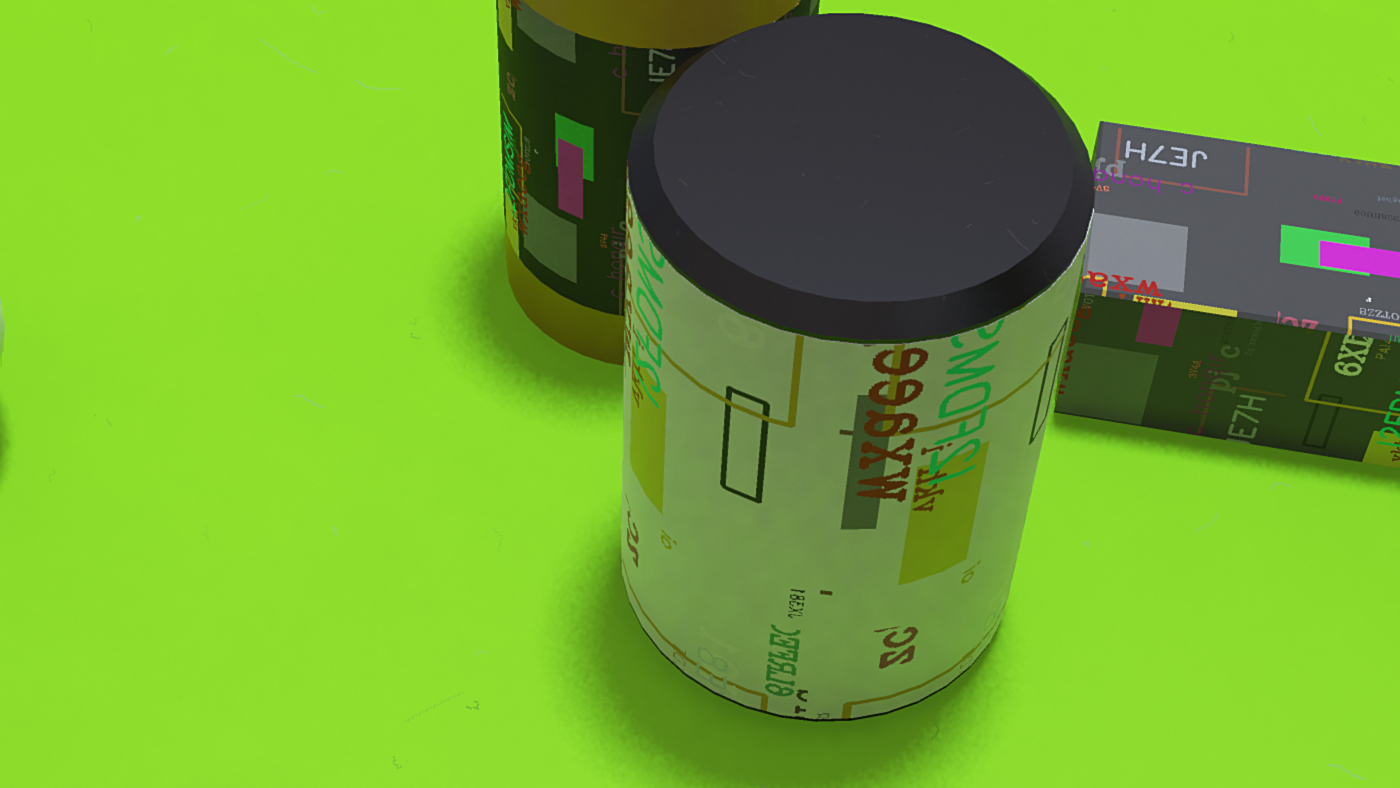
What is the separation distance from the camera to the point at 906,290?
14.02 inches

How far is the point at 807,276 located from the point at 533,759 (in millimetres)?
119

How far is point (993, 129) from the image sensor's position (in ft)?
1.247

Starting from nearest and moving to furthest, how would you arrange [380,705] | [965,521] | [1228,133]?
[965,521]
[380,705]
[1228,133]

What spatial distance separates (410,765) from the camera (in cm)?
42.7

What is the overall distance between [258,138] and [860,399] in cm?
21.6

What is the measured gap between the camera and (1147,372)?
473mm

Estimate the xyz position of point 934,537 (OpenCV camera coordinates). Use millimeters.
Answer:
(39, 24, 396)

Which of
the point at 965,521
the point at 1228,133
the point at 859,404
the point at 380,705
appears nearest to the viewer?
the point at 859,404

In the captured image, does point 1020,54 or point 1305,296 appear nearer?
point 1305,296

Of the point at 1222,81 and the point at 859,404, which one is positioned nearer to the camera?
the point at 859,404

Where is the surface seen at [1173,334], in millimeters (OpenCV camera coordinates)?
(92, -12, 464)

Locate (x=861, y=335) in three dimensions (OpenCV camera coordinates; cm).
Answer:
(2.4, -0.9, 35.5)

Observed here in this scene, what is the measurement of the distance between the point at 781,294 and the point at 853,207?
21 millimetres

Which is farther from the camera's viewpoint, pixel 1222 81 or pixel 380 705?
pixel 1222 81

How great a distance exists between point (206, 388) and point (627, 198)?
0.139 meters

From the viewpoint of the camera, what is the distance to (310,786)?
424 mm

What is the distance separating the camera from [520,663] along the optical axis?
44.2 cm

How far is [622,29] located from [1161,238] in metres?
0.118

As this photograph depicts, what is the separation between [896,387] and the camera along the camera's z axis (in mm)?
363

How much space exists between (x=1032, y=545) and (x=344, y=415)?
5.47 inches

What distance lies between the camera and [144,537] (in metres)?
0.459

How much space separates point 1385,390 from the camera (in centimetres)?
46.4
